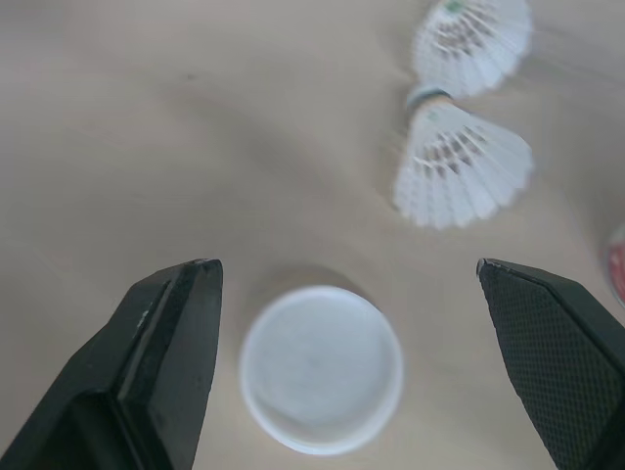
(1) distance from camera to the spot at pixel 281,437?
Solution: roughly 15.1cm
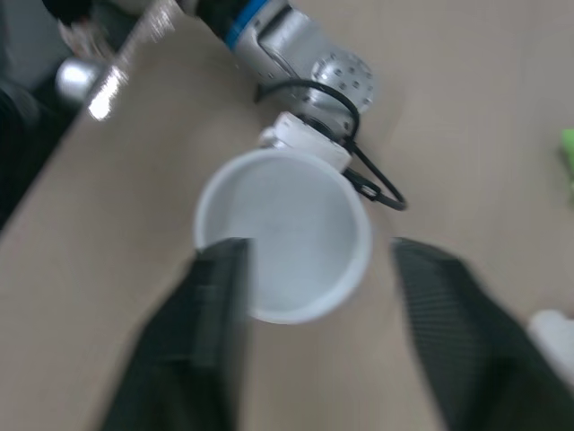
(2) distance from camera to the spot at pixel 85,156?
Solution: roughly 26.5cm
